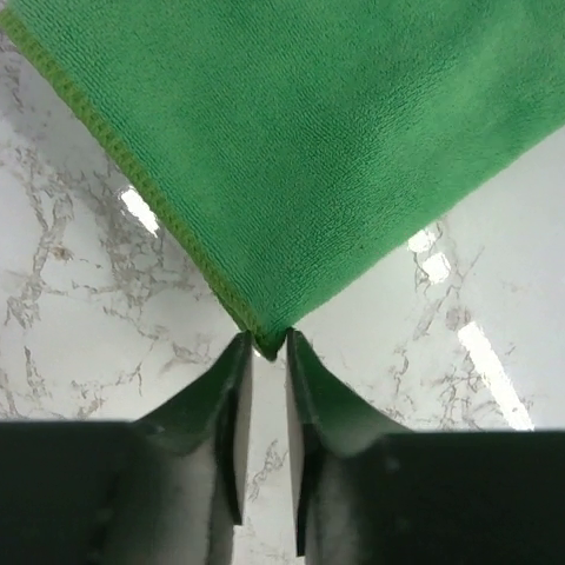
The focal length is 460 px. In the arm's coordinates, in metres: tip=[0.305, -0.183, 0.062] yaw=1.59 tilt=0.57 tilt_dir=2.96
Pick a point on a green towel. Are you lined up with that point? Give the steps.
Green towel: pixel (293, 134)
Spot straight below the gripper: (263, 327)
Offset right in the picture ≈ 0.012 m
Offset up in the picture ≈ 0.064 m
Picture right, in the arm's axes = (cos(yaw), sin(yaw)) = (cos(1.59), sin(1.59)) = (-0.019, 1.000)
Picture up, in the arm's axes = (-sin(yaw), cos(yaw)) = (-1.000, -0.019)
Move = offset right * picture right + offset up * picture up = 0.012 * (-0.019, 1.000) + 0.064 * (-1.000, -0.019) = (-0.064, 0.011) m
Goal = tip + move = (0.305, -0.183) + (-0.064, 0.011) = (0.241, -0.172) m
Distance to move = sqrt((-0.064)^2 + 0.011^2) = 0.065 m
Lined up (within 0.02 m)? 0.065 >= 0.02, so no
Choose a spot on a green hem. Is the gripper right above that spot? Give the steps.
Green hem: pixel (8, 20)
Spot straight below the gripper: (263, 327)
Offset right in the picture ≈ -0.074 m
Offset up in the picture ≈ 0.097 m
Picture right, in the arm's axes = (cos(yaw), sin(yaw)) = (cos(1.59), sin(1.59)) = (-0.019, 1.000)
Picture up, in the arm's axes = (-sin(yaw), cos(yaw)) = (-1.000, -0.019)
Move = offset right * picture right + offset up * picture up = -0.074 * (-0.019, 1.000) + 0.097 * (-1.000, -0.019) = (-0.096, -0.076) m
Goal = tip + move = (0.305, -0.183) + (-0.096, -0.076) = (0.209, -0.259) m
Distance to move = sqrt((-0.096)^2 + (-0.076)^2) = 0.122 m
Lined up (within 0.02 m)? 0.122 >= 0.02, so no
